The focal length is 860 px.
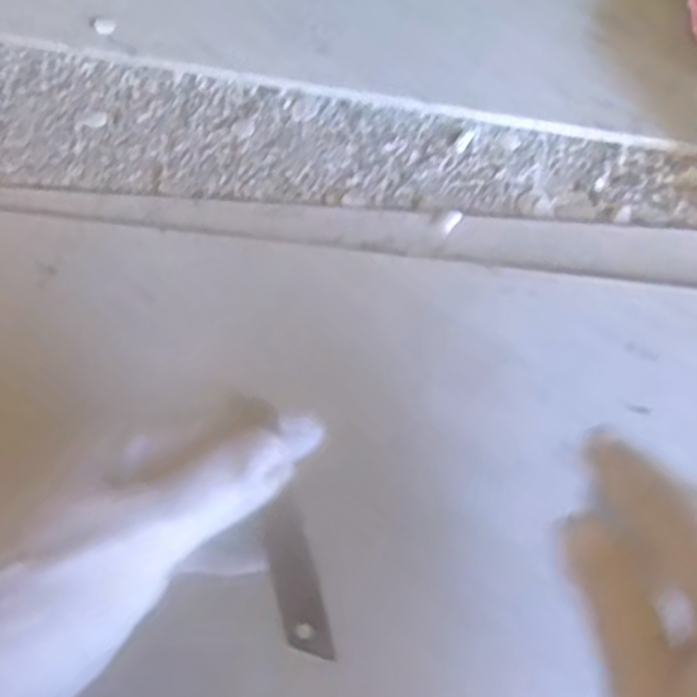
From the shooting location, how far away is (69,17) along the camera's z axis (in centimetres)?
55.7

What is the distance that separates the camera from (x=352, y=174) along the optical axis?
520 millimetres

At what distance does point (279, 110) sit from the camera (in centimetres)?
53.7

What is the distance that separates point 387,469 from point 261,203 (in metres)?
0.178

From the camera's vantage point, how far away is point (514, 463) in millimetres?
447

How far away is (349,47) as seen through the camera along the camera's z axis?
0.537 m

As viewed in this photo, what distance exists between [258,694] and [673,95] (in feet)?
1.365

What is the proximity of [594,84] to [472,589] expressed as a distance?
0.314 meters

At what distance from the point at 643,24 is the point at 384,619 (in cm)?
39.2

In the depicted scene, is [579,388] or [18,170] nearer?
[579,388]

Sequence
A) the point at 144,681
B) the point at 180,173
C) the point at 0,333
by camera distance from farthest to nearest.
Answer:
the point at 180,173 → the point at 0,333 → the point at 144,681

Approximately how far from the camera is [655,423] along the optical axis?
0.443 metres

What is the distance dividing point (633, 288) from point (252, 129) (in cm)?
24.8

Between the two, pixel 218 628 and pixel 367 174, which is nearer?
pixel 218 628

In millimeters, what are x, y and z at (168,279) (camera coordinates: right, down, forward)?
(-100, -39, 471)

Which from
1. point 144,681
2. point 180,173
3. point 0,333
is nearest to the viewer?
point 144,681

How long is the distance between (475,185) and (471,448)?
164mm

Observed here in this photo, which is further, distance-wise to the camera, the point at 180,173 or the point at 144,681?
the point at 180,173

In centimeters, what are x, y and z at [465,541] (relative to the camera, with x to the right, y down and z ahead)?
(5.8, 9.5, 44.3)

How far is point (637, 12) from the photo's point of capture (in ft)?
1.763

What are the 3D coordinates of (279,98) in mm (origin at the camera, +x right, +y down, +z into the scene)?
(-45, -162, 539)

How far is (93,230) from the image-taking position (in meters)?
0.487

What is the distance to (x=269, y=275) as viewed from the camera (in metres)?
0.467
